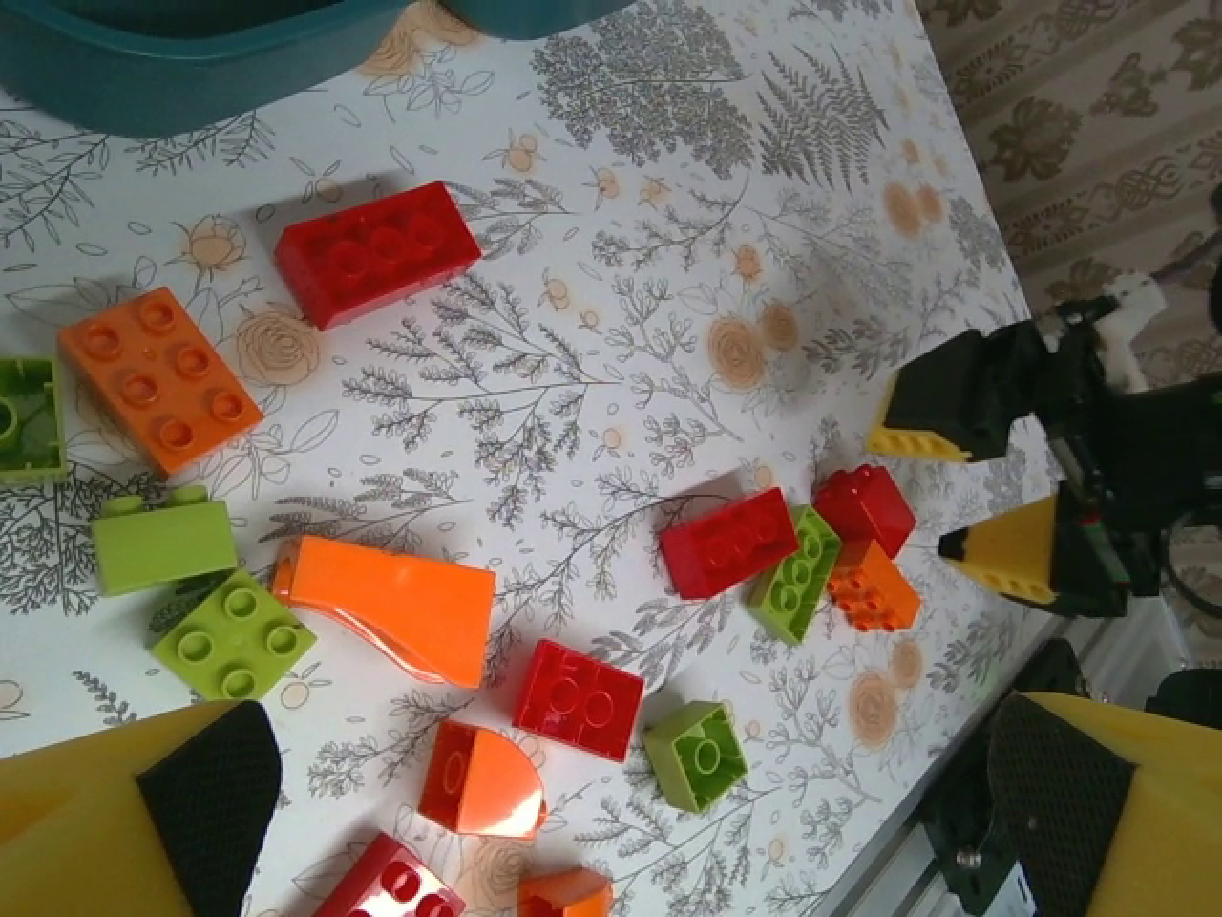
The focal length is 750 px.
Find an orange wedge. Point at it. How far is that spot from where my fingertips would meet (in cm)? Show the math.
Where the fingertips would meet: pixel (631, 732), depth ≈ 9.4 cm
Orange wedge: pixel (388, 606), depth ≈ 22.7 cm
Forward = object depth − fingertip depth = 22.7 − 9.4 = 13.3 cm
Right of the fingertips ≈ -7.2 cm
Down from the fingertips ≈ 1.0 cm
Straight-line distance = √(forward² + right² + down²) = √(13.3² + (-7.2)² + 1.0²) = 15.2 cm
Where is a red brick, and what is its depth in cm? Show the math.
Position in the image: (375, 251)
Edges: (289, 285), (460, 215)
Span in pixels = √((460 − 289)² + (285 − 215)²) = 185 px
Real span ≈ 6.6 cm
Distance = focal length × real span ÷ span in pixels = 750 × 6.6 ÷ 185 = 26.8 cm
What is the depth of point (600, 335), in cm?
33.5
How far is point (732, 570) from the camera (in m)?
0.326
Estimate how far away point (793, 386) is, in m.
0.406
